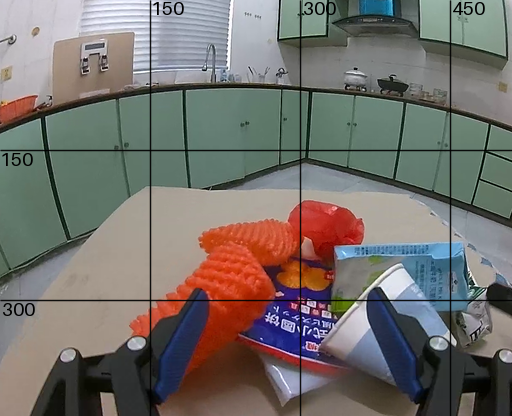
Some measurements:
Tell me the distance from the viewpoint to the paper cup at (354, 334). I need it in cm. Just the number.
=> 13.3
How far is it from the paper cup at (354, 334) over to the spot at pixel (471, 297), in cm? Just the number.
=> 11.4
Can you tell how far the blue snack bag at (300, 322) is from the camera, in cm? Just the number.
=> 17.4
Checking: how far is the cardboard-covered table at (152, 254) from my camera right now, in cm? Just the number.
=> 30.5
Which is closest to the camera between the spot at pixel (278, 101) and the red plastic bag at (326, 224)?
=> red plastic bag at (326, 224)
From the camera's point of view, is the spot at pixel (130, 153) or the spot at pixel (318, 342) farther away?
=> spot at pixel (130, 153)
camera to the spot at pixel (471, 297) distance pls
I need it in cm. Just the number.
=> 14.4
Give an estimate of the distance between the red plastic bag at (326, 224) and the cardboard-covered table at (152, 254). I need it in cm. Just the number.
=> 21.3
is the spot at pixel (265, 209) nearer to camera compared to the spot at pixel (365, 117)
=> yes
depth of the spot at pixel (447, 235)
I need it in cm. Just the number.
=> 31.3
